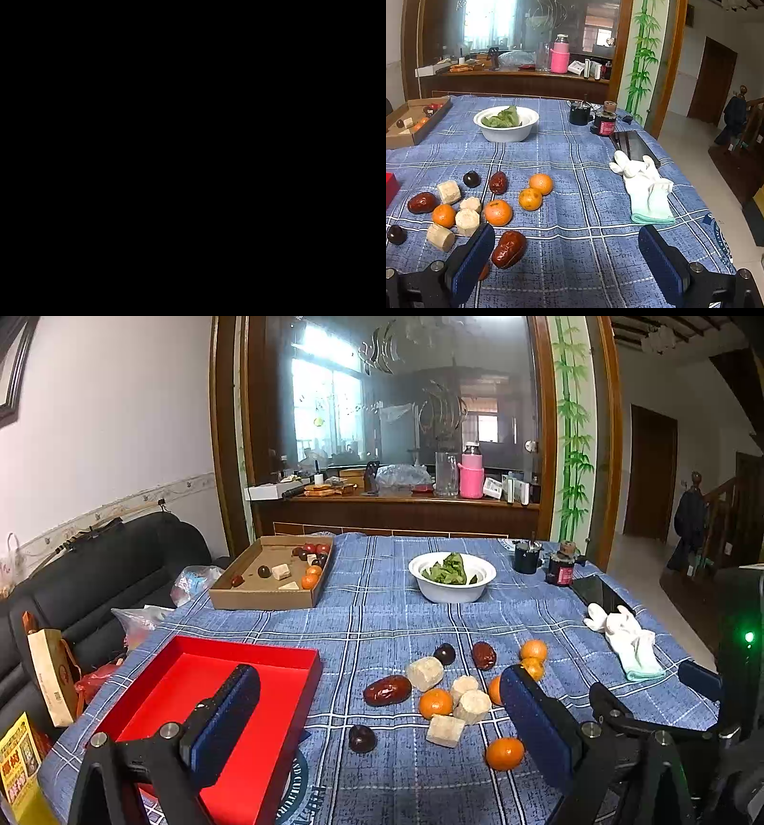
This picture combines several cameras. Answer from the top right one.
Prompt: Estimate depth: the blue tablecloth at x=569, y=270.
Response: 19.2 cm

Prompt: Estimate depth: the surface at x=665, y=174.
Response: 36.7 cm

Prompt: Estimate depth: the surface at x=720, y=88.
Response: 342.5 cm

Prompt: Estimate depth: the surface at x=447, y=93.
Response: 92.6 cm

